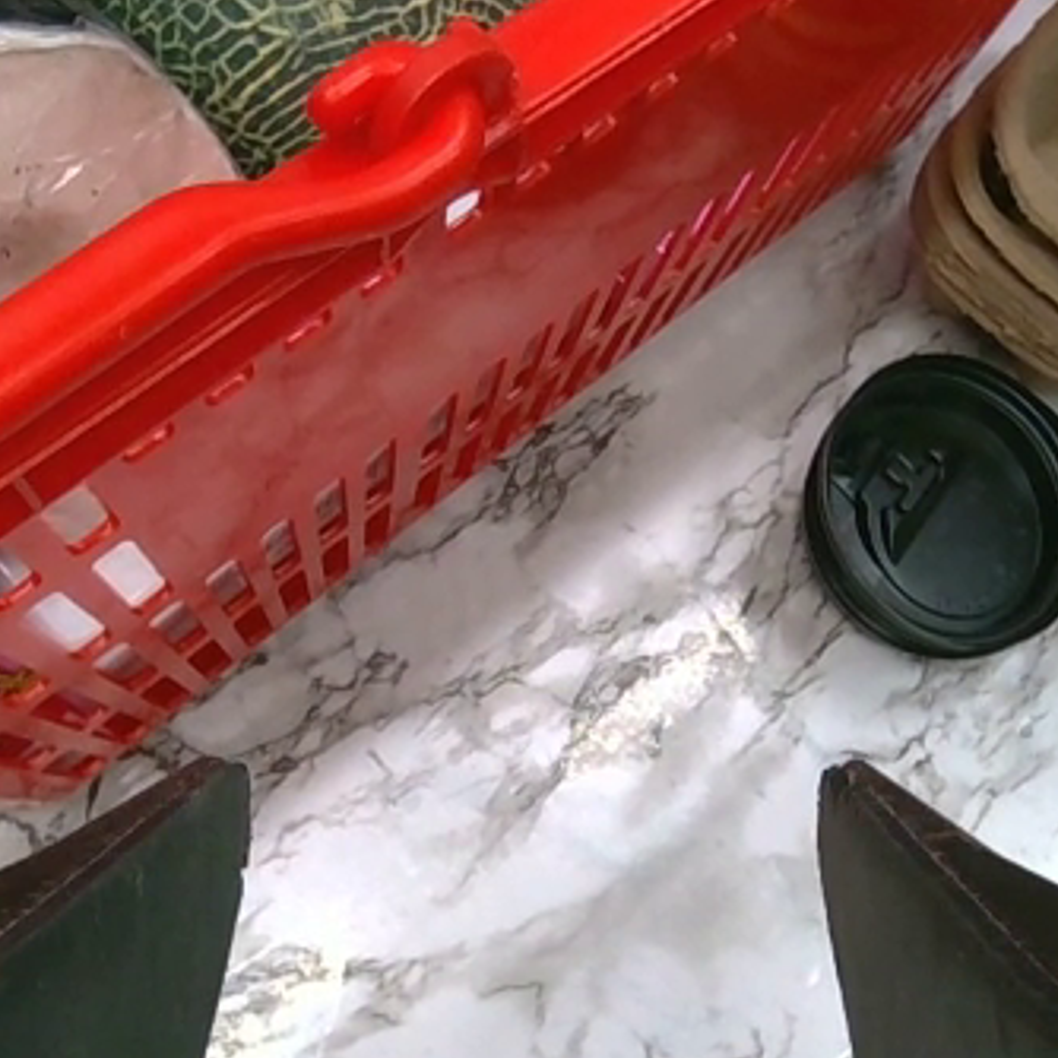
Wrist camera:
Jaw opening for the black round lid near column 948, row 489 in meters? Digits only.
0.091

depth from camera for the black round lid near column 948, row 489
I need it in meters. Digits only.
0.388

